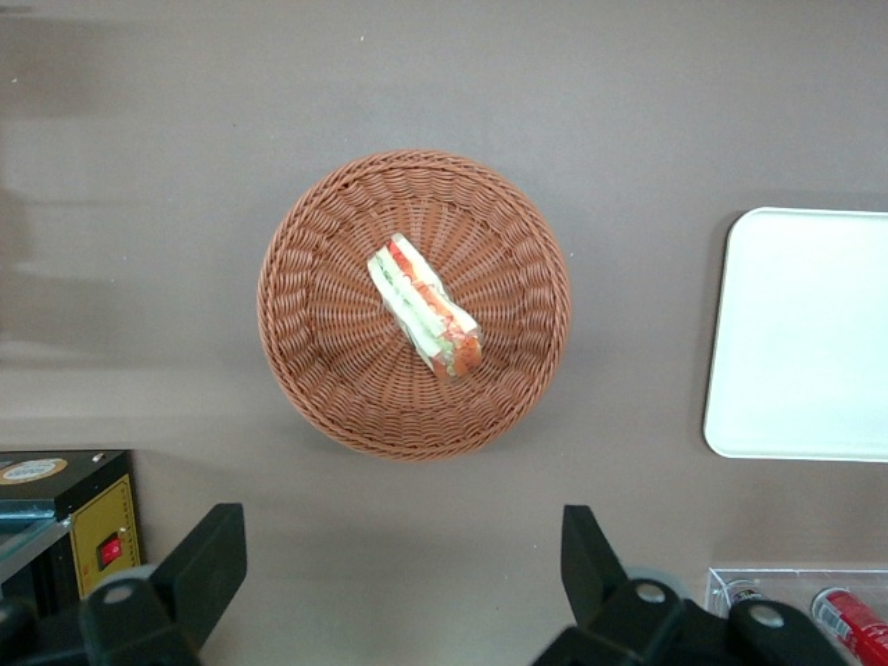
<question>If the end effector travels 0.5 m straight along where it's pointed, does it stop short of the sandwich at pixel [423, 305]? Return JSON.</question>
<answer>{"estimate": false}</answer>
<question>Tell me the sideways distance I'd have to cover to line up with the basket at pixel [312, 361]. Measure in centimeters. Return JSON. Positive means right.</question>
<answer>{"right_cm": -12.2}</answer>
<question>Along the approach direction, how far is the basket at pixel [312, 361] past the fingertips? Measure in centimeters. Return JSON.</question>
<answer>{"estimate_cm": 38.0}</answer>
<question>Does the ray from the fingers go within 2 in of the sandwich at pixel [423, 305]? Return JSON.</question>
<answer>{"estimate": true}</answer>
